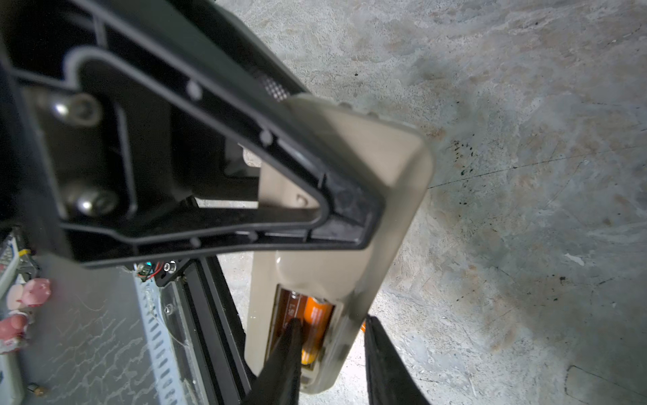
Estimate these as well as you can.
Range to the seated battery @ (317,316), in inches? From the lens, the seated battery @ (317,316) is about 3.4 inches away.
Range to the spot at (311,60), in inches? From the lens, the spot at (311,60) is about 11.6 inches away.
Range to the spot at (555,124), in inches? From the lens, the spot at (555,124) is about 7.3 inches away.
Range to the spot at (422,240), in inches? From the lens, the spot at (422,240) is about 8.1 inches away.
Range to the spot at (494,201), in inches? From the lens, the spot at (494,201) is about 7.5 inches away.
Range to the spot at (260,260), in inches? From the lens, the spot at (260,260) is about 3.2 inches away.
